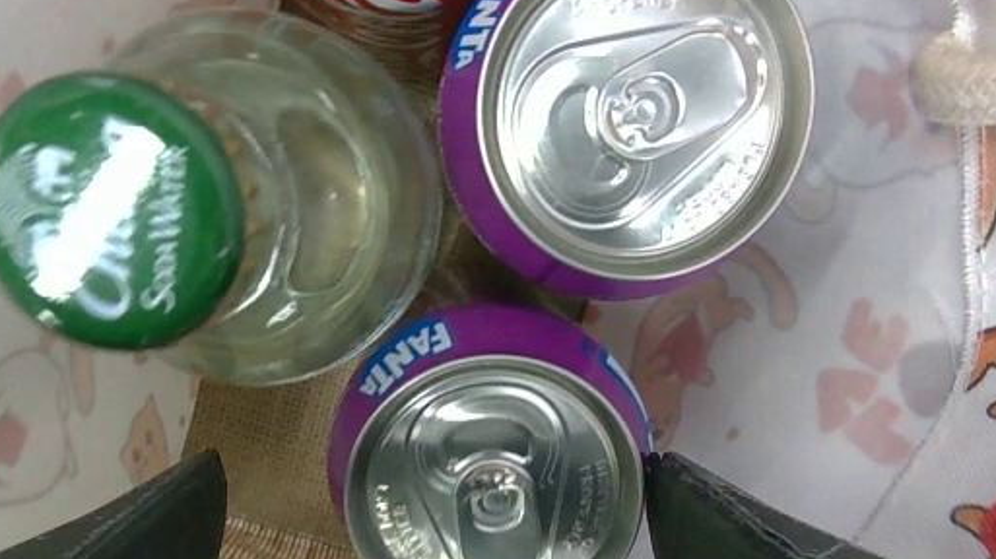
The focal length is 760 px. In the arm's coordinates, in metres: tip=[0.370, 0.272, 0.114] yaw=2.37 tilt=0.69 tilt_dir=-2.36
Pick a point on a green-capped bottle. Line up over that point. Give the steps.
Green-capped bottle: at (216, 200)
Going straight down, the gripper lands at: (433, 478)
Gap right in the image ≈ -0.021 m
Gap up in the image ≈ 0.051 m
Image right, in the arm's axes = (cos(yaw), sin(yaw)) = (cos(2.37), sin(2.37)) = (-0.717, 0.697)
Image up, in the arm's axes = (-sin(yaw), cos(yaw)) = (-0.697, -0.717)
Move = gap right × image right + gap up × image up = -0.021 × (-0.717, 0.697) + 0.051 × (-0.697, -0.717) = (-0.020, -0.051) m
New position = tip + move = (0.370, 0.272) + (-0.020, -0.051) = (0.350, 0.221) m
Length of the move = √((-0.020)² + (-0.051)²) = 0.055 m
Already lined up (within 0.02 m)? 0.055 ≥ 0.02, so no
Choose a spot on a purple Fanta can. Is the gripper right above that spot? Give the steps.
Purple Fanta can: at (626, 98)
Going straight down, the gripper lands at: (433, 478)
Gap right in the image ≈ 0.030 m
Gap up in the image ≈ 0.068 m
Image right, in the arm's axes = (cos(yaw), sin(yaw)) = (cos(2.37), sin(2.37)) = (-0.717, 0.697)
Image up, in the arm's axes = (-sin(yaw), cos(yaw)) = (-0.697, -0.717)
Move = gap right × image right + gap up × image up = 0.030 × (-0.717, 0.697) + 0.068 × (-0.697, -0.717) = (-0.069, -0.028) m
New position = tip + move = (0.370, 0.272) + (-0.069, -0.028) = (0.301, 0.244) m
Length of the move = √((-0.069)² + (-0.028)²) = 0.074 m
Lined up (within 0.02 m)? 0.074 ≥ 0.02, so no
